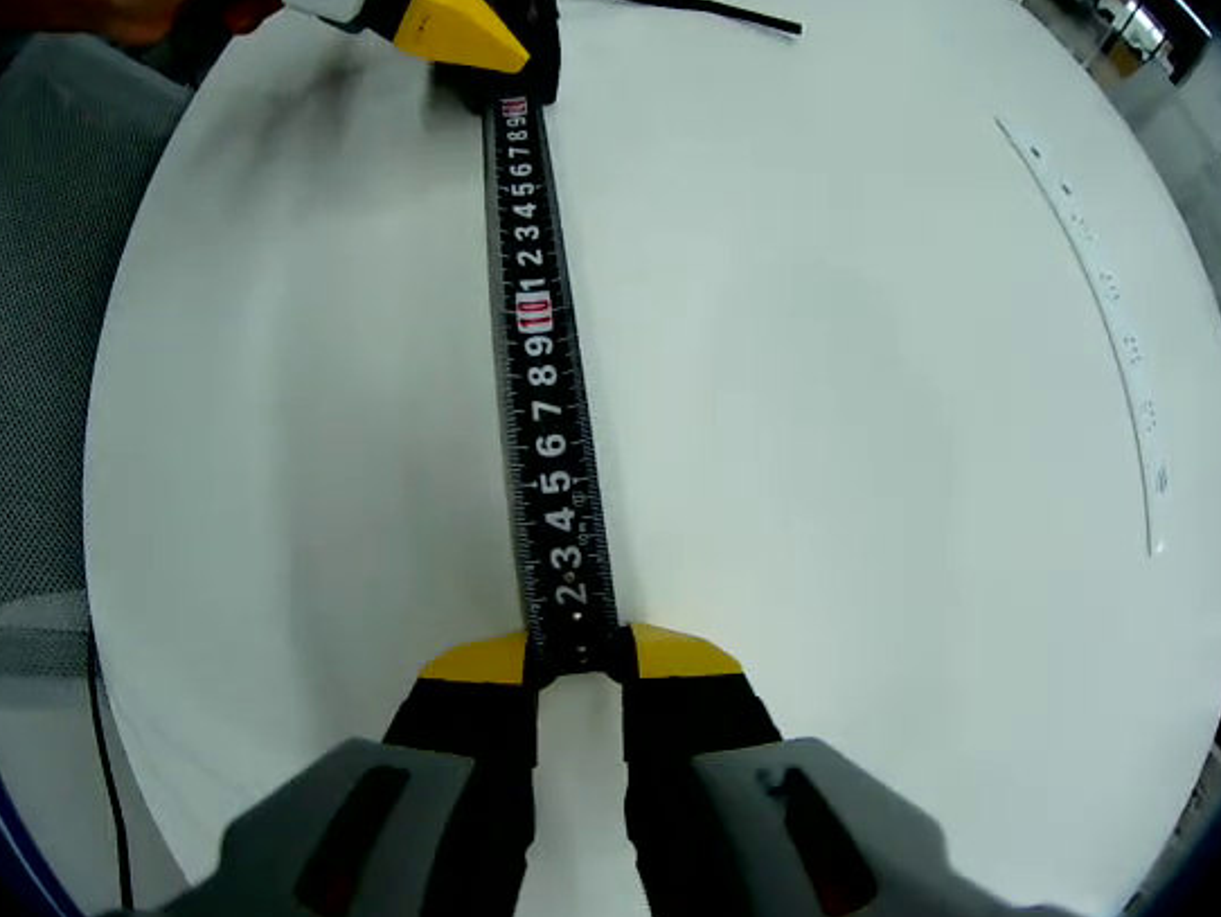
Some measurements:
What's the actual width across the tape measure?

2.2 cm or so.

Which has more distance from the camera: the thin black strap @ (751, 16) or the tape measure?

I'd go with the thin black strap.

